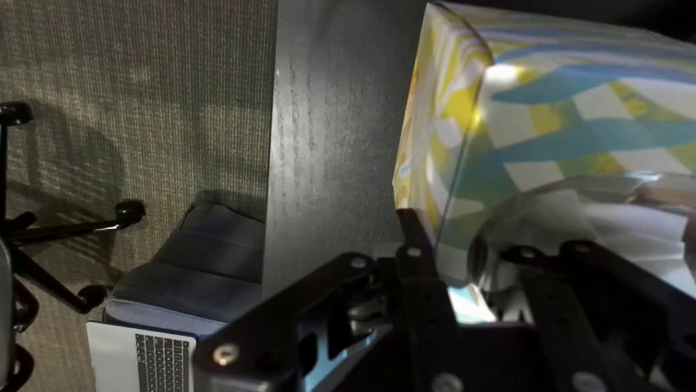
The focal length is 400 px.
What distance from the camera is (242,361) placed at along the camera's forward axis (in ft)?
0.267

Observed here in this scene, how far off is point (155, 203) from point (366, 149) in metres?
1.055

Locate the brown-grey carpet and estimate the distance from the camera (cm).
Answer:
[178,109], 105.3 cm

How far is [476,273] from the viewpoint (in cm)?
12.3

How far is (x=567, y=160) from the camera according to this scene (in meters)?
0.116

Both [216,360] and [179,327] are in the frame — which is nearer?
[216,360]

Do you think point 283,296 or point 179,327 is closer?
point 283,296

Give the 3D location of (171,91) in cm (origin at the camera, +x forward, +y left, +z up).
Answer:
(103.1, 46.2, 27.3)

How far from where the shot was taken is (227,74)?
1007mm

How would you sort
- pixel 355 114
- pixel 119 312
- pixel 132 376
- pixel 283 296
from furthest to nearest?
1. pixel 132 376
2. pixel 119 312
3. pixel 355 114
4. pixel 283 296

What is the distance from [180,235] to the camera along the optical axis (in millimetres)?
1013

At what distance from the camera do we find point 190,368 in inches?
3.03

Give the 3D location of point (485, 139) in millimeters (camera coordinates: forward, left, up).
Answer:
(115, -39, 17)

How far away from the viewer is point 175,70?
1006 mm

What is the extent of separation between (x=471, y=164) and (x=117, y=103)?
1162 mm

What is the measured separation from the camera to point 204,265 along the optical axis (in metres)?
0.929

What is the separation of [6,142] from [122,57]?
1.276 ft

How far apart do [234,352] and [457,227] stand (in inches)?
3.03
